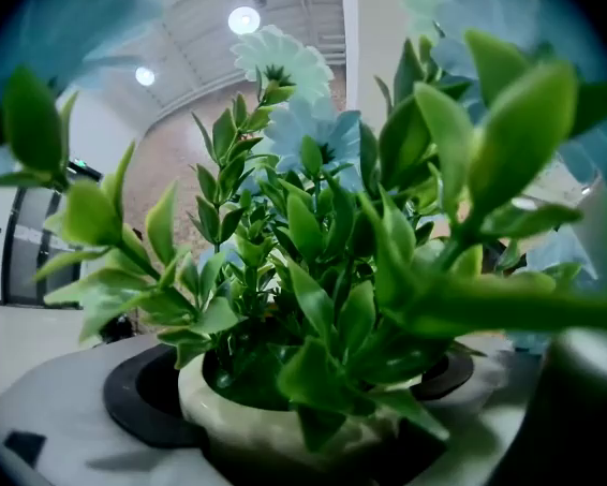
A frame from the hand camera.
Query: what is distance of the surface at x=251, y=100 to the camera
Result: 2.35 metres.
Query: Are the camera and the surface at x=159, y=187 less than 1 metre apart? Write 1 for yes and 0 for no.
Result: 0
Query: I want the one farther from the camera, the surface at x=206, y=121 or the surface at x=183, y=233.
Result: The surface at x=206, y=121.
Query: Please compute the straight-line distance between the surface at x=164, y=144 and the surface at x=206, y=121.
Result: 1.18 metres.
Query: How much distance separates the camera from the surface at x=164, y=144?
Result: 2.55 metres.
